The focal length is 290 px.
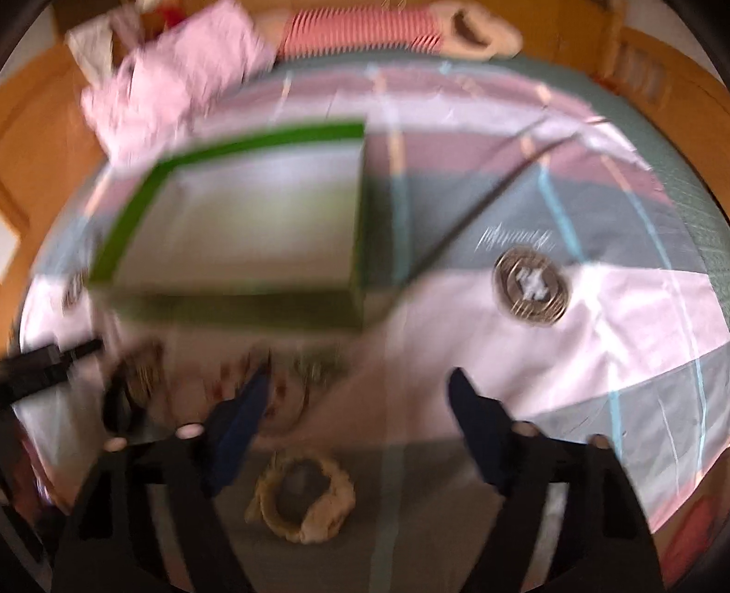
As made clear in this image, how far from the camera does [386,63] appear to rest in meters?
0.568

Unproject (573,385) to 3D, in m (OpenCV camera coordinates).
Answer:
(0.175, 0.073, 0.184)

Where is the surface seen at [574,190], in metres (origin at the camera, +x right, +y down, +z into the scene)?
(0.292, -0.147, 0.297)

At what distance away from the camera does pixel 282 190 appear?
1.025ft

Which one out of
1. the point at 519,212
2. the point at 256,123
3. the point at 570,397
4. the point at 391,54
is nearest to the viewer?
the point at 570,397

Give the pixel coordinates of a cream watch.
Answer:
[302,501]

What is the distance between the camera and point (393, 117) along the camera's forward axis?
0.394m

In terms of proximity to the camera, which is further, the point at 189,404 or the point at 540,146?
the point at 540,146

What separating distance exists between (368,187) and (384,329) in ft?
0.557

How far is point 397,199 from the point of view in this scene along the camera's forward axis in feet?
0.960

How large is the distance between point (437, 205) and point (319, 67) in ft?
2.092

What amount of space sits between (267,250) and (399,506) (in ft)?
0.823

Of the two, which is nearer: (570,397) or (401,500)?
(401,500)

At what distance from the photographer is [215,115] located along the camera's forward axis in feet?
1.577

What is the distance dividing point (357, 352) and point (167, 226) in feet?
0.999

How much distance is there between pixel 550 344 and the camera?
202 mm

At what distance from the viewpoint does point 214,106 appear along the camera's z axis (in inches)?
20.43

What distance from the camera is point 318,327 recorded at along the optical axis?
222 millimetres
